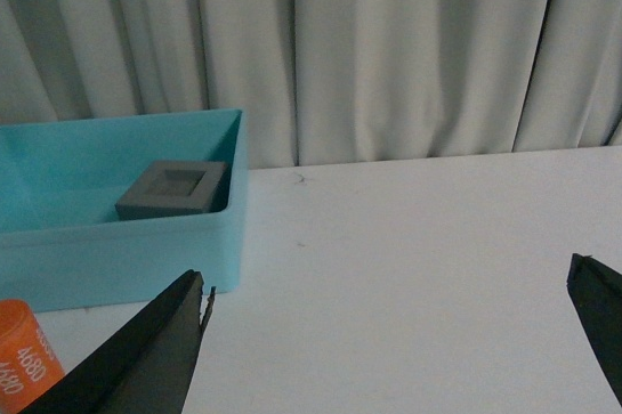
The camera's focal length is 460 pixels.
Q1. State the distance between the gripper fingertips and the boxed cube at column 175, row 187. (Unit: inches) A rough figure will do. Tell me briefly.
A1. My estimate: 17 inches.

Q2. fingers -> the orange cylinder at column 11, row 355: lateral, vertical, depth? (Unit: inches) A rough figure will do. Reply in plain English.
A2. 9 inches to the left, 8 inches down and 5 inches forward, relative to the hand.

